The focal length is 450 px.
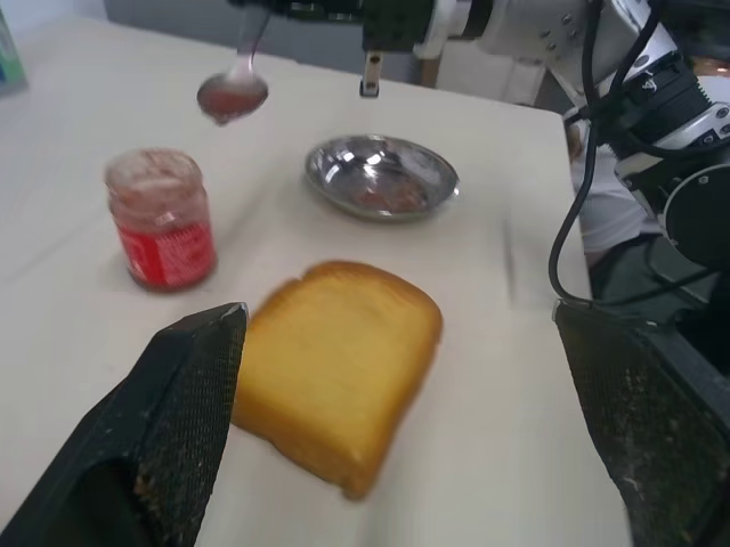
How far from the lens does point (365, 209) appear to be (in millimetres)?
366

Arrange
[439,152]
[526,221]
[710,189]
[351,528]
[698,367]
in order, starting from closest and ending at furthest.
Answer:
[698,367], [351,528], [710,189], [526,221], [439,152]

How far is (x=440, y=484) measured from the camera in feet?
0.72

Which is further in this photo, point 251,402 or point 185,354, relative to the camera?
point 251,402

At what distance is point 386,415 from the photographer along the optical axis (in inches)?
8.86

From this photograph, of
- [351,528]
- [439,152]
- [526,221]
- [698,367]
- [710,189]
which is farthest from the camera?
[439,152]

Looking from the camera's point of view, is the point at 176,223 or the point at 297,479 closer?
the point at 297,479

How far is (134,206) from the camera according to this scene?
25.5 cm

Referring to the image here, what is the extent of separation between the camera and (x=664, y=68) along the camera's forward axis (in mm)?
245

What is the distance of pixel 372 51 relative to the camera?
0.24 metres

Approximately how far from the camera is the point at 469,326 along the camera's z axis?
0.30m

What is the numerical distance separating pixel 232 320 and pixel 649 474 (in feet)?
0.25

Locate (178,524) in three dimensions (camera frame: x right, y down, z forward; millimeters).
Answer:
(-27, 36, 66)

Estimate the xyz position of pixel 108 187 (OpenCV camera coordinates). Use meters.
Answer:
(-0.145, -0.052, 0.255)

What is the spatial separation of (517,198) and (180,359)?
1.339ft

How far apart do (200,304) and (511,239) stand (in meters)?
0.25

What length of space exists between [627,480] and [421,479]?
0.532 ft

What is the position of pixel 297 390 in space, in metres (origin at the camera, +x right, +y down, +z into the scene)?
(-0.034, 0.056, 0.228)

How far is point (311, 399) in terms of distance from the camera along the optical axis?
0.737 ft

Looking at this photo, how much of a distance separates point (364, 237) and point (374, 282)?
74 mm

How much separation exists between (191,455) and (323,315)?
200 mm

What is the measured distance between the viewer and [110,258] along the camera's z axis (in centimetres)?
31.5
